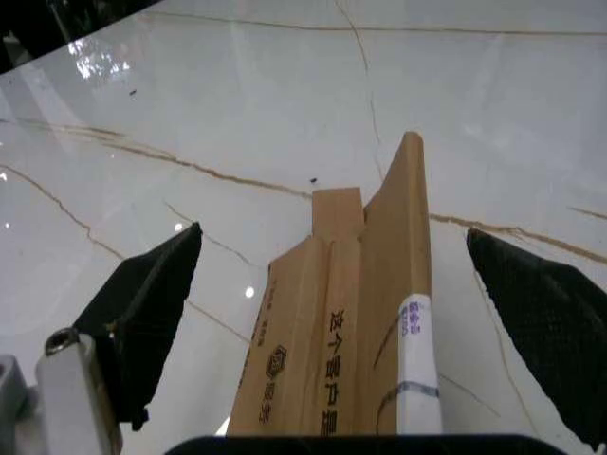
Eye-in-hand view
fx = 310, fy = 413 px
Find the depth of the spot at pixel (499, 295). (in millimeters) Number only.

101

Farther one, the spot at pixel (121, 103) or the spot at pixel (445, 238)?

spot at pixel (121, 103)

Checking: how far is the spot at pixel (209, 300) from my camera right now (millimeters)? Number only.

210

